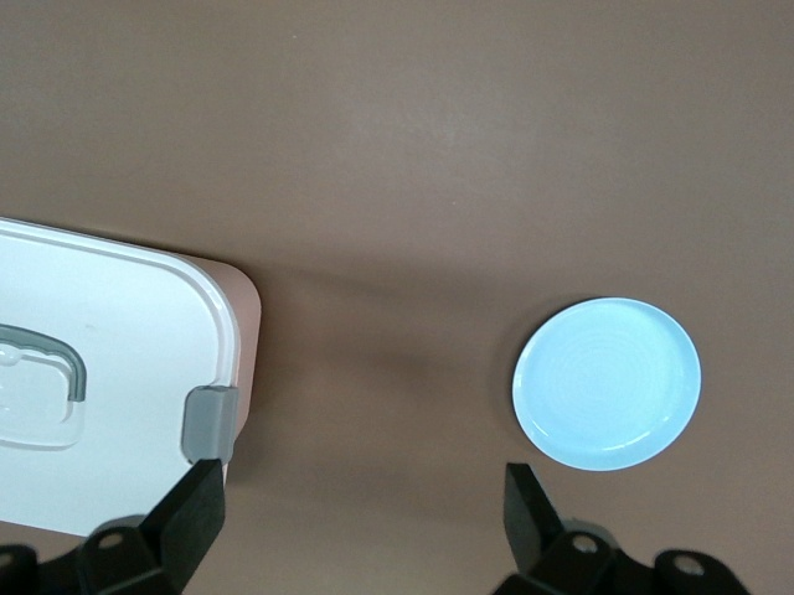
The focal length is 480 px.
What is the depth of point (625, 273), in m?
0.47
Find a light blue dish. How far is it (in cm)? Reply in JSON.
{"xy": [608, 374], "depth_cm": 49.1}
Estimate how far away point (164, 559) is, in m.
0.11
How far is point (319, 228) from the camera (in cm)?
47.6
